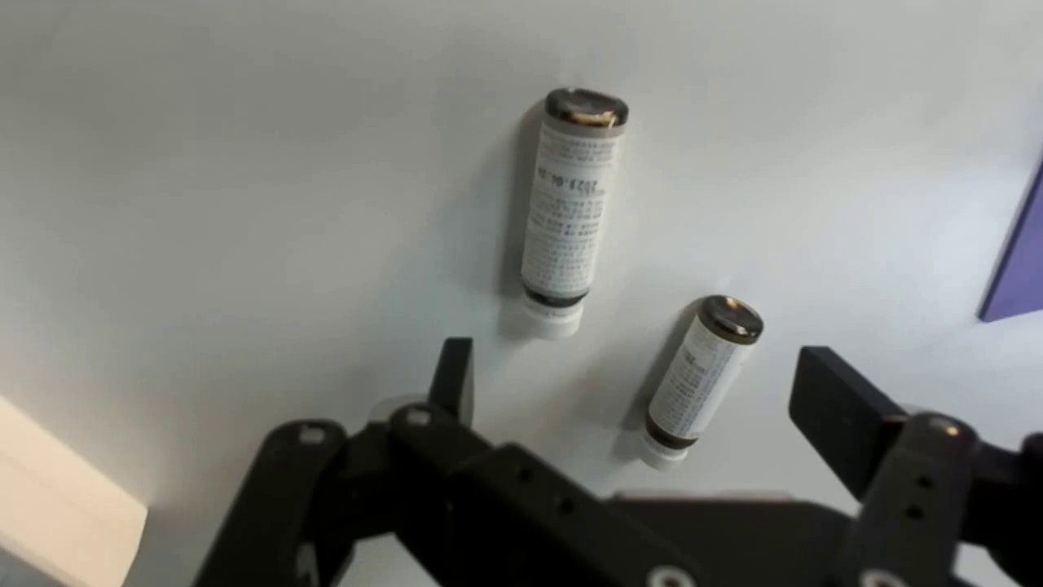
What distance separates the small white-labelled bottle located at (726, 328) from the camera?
About 22.0 cm
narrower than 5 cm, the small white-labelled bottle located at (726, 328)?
Yes
